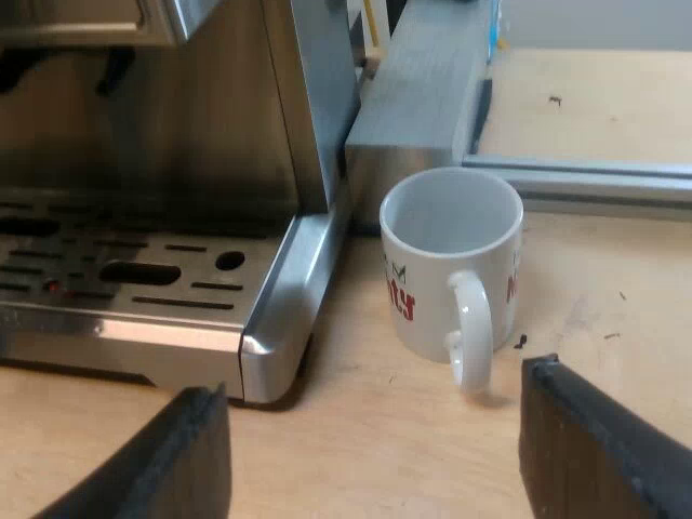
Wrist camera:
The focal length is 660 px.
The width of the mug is 76 mm.
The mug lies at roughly 348 mm from the camera.
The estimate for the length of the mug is 118 mm.
